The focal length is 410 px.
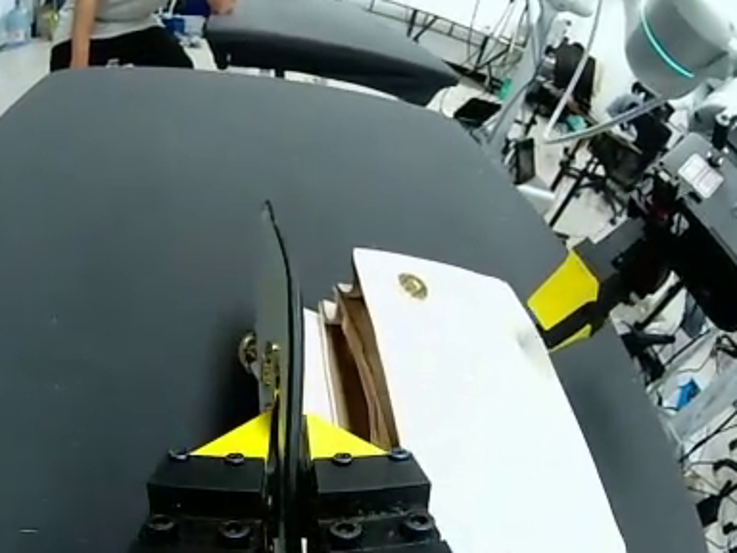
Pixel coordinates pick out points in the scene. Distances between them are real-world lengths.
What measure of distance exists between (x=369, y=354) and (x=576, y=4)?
5.955 ft

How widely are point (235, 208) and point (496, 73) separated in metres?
5.03

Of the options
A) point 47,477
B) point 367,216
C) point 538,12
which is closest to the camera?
point 47,477

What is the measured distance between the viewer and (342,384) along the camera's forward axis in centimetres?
18.4

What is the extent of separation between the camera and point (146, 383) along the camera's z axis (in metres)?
0.19

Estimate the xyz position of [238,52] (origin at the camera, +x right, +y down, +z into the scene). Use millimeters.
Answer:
(-296, -555, 856)

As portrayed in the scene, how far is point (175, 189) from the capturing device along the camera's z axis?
311mm

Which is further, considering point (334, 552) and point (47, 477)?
point (47, 477)

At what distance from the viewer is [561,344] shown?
242 millimetres

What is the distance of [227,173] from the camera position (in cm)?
34.9

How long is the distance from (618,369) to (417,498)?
364 mm

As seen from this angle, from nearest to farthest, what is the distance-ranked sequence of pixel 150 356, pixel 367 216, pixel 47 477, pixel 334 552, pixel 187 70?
1. pixel 334 552
2. pixel 47 477
3. pixel 150 356
4. pixel 367 216
5. pixel 187 70

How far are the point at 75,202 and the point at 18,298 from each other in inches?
4.21

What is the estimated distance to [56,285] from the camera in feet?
0.68

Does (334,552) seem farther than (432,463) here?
No

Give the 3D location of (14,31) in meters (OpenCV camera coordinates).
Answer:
(-3.326, -2.499, 2.284)

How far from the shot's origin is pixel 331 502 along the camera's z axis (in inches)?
2.89

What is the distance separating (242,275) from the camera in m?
0.27

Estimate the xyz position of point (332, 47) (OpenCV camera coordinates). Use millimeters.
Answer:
(-67, -579, 912)

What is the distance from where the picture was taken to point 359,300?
0.660 feet

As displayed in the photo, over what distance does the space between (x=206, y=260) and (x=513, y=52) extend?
4926 millimetres

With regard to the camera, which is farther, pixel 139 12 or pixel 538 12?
pixel 538 12

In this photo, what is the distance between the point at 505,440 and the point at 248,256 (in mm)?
210
